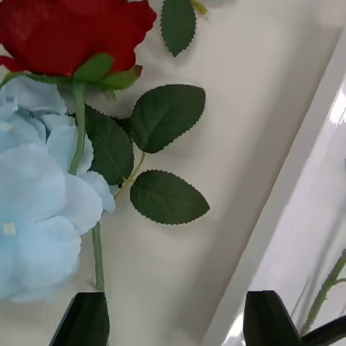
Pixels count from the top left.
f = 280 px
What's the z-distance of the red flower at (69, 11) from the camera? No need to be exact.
13 centimetres.

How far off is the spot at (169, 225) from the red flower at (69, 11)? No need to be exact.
16 centimetres.

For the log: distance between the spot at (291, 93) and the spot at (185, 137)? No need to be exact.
9 centimetres.

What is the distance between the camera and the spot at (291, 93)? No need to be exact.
23 centimetres.

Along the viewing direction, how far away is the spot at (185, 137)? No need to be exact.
22 centimetres.

